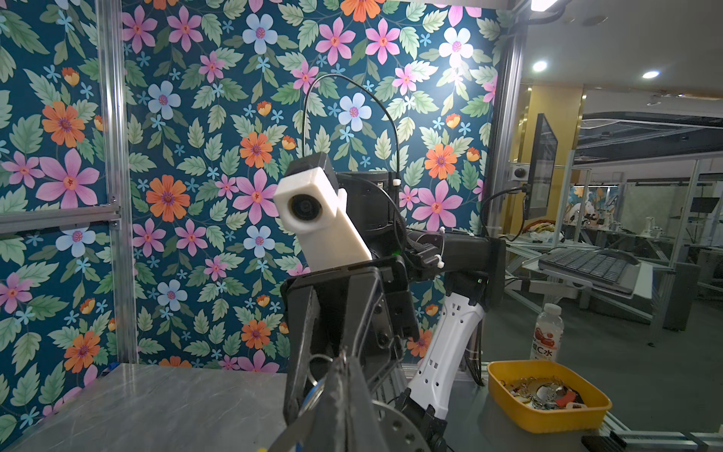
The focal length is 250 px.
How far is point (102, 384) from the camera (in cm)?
62.4
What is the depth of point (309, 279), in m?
0.20
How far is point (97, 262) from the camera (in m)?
0.66
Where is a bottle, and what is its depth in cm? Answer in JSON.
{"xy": [548, 325], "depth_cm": 75.6}
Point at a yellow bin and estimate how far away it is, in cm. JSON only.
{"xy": [538, 421], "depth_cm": 55.5}
